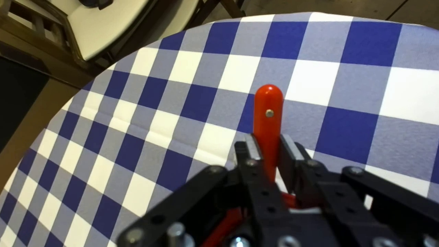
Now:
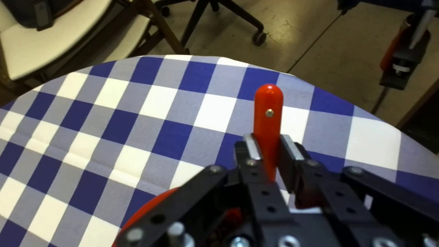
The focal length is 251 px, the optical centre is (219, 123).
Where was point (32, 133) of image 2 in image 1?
[113, 112]
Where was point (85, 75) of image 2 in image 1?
[156, 50]
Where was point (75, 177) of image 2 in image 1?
[159, 156]
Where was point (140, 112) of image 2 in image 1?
[219, 86]
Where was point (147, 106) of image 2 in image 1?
[227, 79]
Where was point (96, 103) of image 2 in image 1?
[170, 78]
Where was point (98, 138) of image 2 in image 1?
[177, 116]
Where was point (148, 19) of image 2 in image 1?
out of view
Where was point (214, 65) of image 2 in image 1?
[305, 23]
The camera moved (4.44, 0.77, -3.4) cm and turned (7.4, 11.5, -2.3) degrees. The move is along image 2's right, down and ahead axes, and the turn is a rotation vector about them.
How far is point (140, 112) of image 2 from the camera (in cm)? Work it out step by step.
Same point in image 1: (219, 86)
Lens distortion: small
Without the rotation = (219, 86) rotated by (-7.4, -11.5, 2.3) degrees = (169, 117)
Disparity in x = 169 - 140 = 29 px
Pixels from centre = 169 - 219 = -50 px
Depth = (focal length * move right - pixels from centre * move ahead) / disparity = (251 * 4.44 - (-50) * (-3.4)) / 29 = (1114.44 - 170) / 29 = 944.44 / 29 = 32.6 cm
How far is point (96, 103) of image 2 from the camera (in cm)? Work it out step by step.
Same point in image 1: (170, 78)
Lens distortion: small
Without the rotation = (170, 78) rotated by (-7.4, -11.5, 2.3) degrees = (117, 106)
Disparity in x = 117 - 96 = 21 px
Pixels from centre = 117 - 219 = -102 px
Depth = (focal length * move right - pixels from centre * move ahead) / disparity = (251 * 4.44 - (-102) * (-3.4)) / 21 = (1114.44 - 346.8) / 21 = 767.64 / 21 = 36.6 cm
